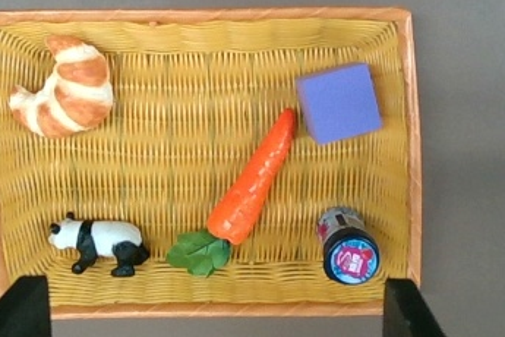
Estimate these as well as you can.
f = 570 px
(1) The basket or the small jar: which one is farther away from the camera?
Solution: the basket
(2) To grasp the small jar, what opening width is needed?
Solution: about 0.044 metres
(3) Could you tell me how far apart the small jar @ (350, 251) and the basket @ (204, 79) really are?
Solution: about 0.214 metres
